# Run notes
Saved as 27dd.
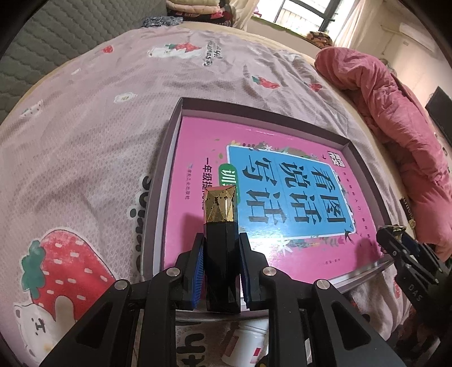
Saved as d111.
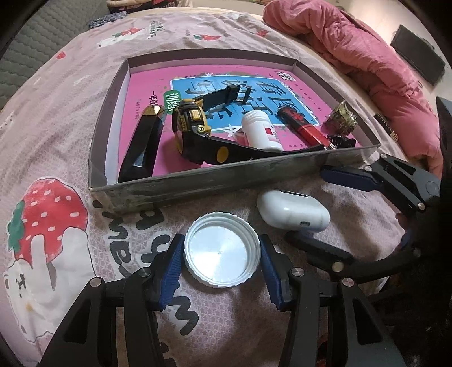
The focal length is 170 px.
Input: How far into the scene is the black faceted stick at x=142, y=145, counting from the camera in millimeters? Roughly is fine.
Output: About 105 millimetres.
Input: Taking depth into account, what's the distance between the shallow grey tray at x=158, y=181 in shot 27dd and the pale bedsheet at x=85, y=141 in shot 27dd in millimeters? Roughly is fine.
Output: 123 millimetres
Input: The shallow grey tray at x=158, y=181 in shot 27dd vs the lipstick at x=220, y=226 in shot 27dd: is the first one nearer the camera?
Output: no
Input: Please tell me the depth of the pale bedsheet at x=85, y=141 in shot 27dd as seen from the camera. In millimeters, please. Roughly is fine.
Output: I'd estimate 150 millimetres.
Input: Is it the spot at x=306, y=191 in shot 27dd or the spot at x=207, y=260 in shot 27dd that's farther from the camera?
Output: The spot at x=306, y=191 in shot 27dd is the more distant one.
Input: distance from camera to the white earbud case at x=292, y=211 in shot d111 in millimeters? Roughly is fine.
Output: Looks like 110 millimetres.
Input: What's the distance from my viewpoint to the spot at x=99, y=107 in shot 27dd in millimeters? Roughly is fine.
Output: Looks like 184 millimetres.
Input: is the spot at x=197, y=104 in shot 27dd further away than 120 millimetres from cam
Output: yes
